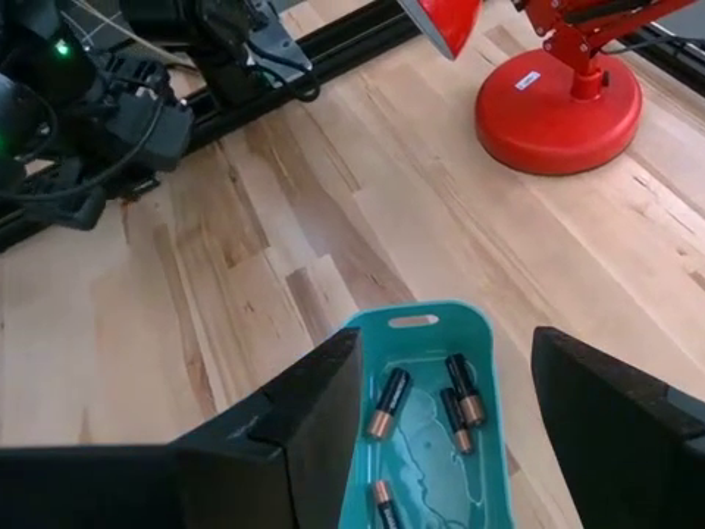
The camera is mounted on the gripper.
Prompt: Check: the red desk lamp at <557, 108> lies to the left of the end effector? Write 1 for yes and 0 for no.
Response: 0

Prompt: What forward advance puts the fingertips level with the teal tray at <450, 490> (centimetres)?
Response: 13.8 cm

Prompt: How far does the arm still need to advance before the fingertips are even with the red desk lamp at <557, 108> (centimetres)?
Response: 34.6 cm

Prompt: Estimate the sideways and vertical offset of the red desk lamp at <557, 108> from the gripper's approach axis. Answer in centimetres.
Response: 12.1 cm to the right and 4.0 cm up

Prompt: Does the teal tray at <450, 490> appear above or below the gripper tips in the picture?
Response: below

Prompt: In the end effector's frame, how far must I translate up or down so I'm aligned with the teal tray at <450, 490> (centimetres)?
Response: 18.4 cm down

